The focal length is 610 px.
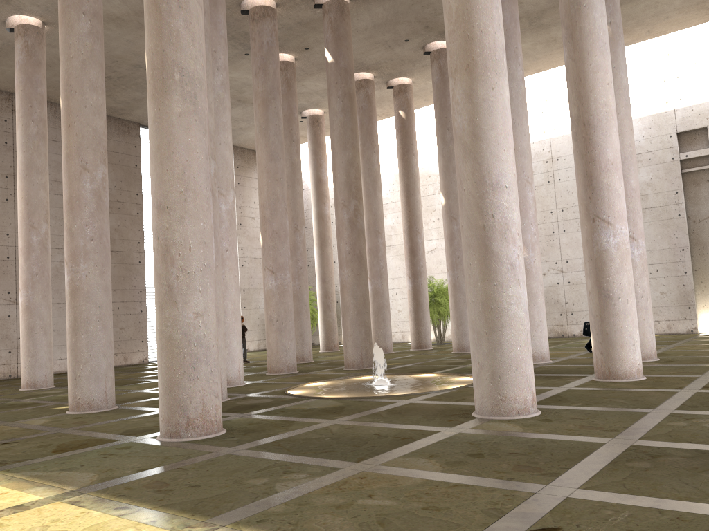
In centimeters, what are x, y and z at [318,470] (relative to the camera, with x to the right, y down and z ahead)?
(-33, 192, 573)

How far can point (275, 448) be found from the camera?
6.86m

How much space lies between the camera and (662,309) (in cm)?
2267

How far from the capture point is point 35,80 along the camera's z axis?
17.4m

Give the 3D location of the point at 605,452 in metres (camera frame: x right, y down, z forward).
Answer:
(2.33, 1.74, 5.71)

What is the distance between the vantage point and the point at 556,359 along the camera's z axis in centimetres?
1542

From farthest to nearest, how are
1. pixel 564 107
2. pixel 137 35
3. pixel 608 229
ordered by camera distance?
pixel 564 107 > pixel 137 35 > pixel 608 229

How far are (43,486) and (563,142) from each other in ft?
77.2

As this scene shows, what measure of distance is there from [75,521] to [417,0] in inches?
667

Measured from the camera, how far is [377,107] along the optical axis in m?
27.0

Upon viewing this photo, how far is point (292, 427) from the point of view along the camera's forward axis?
8119 mm

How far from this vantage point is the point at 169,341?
7.81 m

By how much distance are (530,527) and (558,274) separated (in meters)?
22.4

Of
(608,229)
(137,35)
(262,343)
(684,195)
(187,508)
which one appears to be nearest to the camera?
(187,508)

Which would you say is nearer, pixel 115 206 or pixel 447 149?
pixel 447 149

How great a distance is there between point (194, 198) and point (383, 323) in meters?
15.0

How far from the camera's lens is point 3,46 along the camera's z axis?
754 inches

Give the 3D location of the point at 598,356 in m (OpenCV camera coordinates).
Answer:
(4.32, 1.61, 10.87)

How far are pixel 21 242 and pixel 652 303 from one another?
21.2 meters

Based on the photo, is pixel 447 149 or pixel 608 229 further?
pixel 447 149

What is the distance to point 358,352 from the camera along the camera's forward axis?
1637cm

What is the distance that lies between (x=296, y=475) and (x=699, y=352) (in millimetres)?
12761

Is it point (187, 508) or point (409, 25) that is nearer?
point (187, 508)
